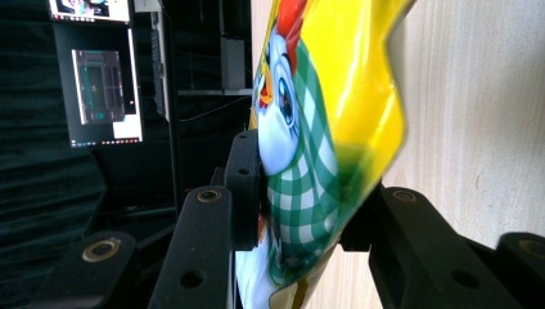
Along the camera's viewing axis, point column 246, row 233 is 8 centimetres out.
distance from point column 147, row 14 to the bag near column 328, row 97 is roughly 185 centimetres
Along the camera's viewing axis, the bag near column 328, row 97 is 6 centimetres out.
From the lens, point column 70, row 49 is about 142 centimetres away.
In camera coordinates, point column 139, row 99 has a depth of 157 centimetres.
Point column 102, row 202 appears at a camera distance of 178 centimetres.
